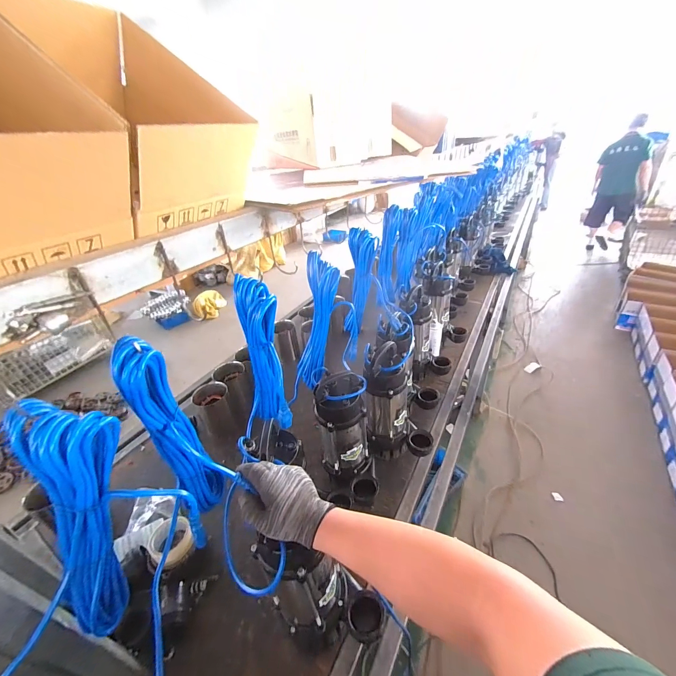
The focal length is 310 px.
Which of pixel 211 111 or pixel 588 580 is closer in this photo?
pixel 211 111

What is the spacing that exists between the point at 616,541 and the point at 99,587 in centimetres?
221.9

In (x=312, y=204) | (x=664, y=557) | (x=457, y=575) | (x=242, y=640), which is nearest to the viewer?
(x=457, y=575)

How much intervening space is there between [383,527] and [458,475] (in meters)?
1.465

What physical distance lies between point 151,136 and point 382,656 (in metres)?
0.962

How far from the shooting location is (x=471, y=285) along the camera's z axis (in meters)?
1.760

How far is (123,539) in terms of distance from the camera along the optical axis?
831mm

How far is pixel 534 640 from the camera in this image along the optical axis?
272 mm

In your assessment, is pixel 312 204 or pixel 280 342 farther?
pixel 280 342

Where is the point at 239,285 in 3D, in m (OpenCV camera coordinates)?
(-0.174, -0.092, 0.547)

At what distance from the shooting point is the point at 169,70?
0.569 m

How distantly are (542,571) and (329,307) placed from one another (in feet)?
5.085

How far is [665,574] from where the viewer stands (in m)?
1.391

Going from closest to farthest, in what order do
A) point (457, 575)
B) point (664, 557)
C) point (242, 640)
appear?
point (457, 575) < point (242, 640) < point (664, 557)

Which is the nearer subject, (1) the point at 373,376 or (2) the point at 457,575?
(2) the point at 457,575

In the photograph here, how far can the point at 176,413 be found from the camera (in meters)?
0.475

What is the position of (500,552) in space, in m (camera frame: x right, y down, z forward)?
(0.758, 0.999, 1.444)

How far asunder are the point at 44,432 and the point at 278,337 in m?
1.124

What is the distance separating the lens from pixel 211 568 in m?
0.772

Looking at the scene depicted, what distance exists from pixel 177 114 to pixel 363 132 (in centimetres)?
61.9

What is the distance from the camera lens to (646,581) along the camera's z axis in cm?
140.2

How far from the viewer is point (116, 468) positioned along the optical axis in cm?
106.2

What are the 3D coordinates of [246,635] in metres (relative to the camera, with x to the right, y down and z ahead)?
(-0.197, 0.640, 0.666)
